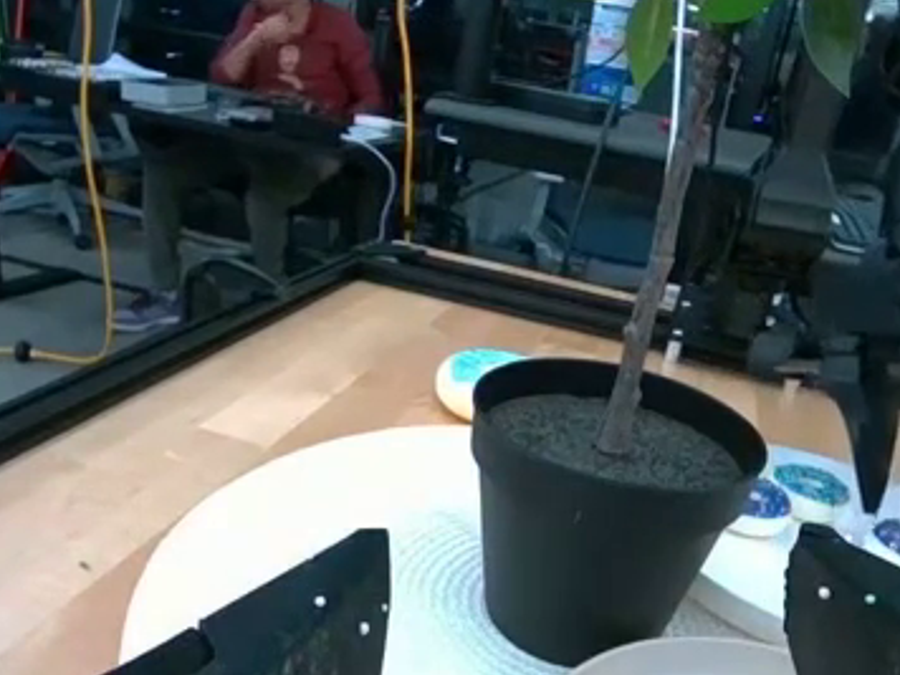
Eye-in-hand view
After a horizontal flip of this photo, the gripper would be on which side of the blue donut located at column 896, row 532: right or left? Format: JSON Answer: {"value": "right"}
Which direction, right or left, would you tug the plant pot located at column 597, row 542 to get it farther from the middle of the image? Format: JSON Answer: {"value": "right"}
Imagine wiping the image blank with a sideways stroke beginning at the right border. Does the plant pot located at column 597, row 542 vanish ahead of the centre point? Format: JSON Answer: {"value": "yes"}
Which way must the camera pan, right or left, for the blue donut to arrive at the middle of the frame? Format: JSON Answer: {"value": "right"}
